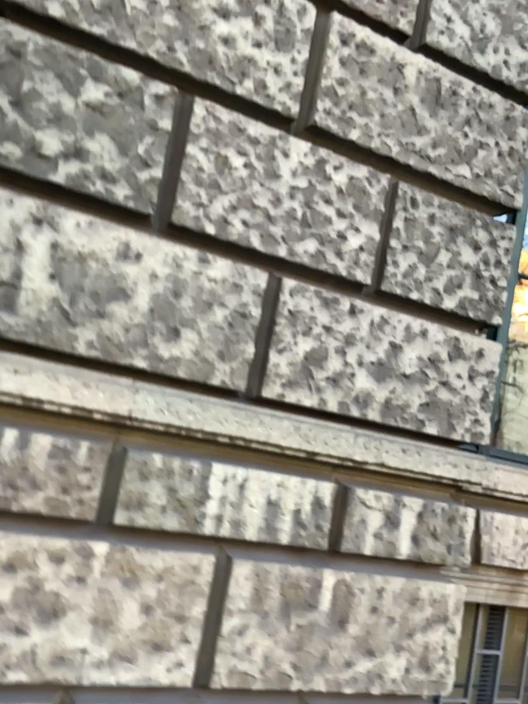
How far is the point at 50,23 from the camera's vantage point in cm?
250

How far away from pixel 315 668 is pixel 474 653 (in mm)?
1348

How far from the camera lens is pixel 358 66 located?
302 cm

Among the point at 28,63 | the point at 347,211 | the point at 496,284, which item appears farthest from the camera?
the point at 496,284

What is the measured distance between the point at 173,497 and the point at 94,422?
0.38 metres

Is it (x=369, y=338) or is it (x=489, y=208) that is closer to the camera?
(x=369, y=338)

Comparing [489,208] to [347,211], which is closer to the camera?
[347,211]

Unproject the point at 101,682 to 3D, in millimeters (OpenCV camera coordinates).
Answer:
(-521, 1061, 2464)

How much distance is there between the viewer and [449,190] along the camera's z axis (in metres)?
3.20

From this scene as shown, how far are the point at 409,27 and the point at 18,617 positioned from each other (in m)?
2.63

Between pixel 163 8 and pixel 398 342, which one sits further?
pixel 398 342

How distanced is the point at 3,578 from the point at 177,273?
111 cm

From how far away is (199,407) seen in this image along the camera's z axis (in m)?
2.66

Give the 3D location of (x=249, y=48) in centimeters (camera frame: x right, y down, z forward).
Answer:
(-5, -109, 282)

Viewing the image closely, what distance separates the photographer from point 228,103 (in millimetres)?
2771

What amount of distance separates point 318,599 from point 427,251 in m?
1.43

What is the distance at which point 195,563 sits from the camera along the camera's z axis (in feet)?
8.65

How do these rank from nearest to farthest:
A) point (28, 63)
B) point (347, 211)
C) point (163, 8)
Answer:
point (28, 63) → point (163, 8) → point (347, 211)

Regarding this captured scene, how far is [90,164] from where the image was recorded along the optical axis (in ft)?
8.31

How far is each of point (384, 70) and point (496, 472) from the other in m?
1.76

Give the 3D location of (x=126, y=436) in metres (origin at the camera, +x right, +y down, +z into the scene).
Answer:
(-0.45, 0.28, 2.57)

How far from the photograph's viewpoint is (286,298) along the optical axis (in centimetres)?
283

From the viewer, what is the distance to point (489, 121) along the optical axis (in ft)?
10.8
